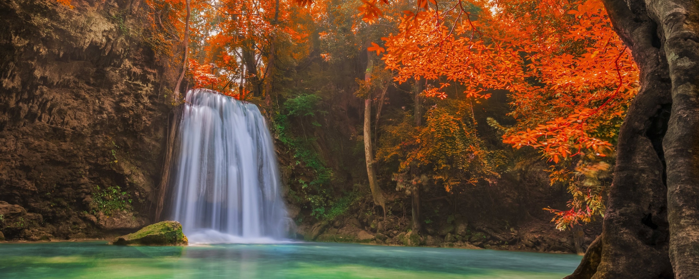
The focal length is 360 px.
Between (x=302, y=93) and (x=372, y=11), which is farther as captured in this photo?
(x=302, y=93)

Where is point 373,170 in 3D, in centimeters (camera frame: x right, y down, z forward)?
(97, 126, 1452)

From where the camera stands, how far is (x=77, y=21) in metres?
10.2

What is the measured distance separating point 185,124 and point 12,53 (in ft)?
16.3

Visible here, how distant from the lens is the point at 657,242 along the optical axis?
2.55 metres

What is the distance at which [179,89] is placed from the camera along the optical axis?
46.4 feet

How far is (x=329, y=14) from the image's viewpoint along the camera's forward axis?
1881 cm

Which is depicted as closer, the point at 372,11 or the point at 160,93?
the point at 372,11

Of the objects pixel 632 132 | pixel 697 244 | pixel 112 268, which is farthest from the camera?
pixel 112 268

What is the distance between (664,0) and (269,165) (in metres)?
13.9

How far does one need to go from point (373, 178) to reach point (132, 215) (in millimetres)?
8438

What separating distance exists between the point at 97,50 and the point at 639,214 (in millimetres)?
13155

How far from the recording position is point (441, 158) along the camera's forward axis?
489 inches

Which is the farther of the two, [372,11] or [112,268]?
[112,268]

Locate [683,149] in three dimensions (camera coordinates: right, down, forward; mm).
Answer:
(1955, 60, 2127)

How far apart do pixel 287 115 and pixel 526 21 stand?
1062 centimetres

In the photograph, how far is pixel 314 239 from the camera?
14945 millimetres

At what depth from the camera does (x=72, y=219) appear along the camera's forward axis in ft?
34.5

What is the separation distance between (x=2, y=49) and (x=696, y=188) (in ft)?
42.4

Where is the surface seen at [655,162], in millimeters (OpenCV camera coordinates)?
(2207, 164, 2617)

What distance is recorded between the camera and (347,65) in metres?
18.6

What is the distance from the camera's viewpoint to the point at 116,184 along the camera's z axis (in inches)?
456

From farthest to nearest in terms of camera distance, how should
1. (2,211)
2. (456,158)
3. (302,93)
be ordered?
(302,93) > (456,158) > (2,211)
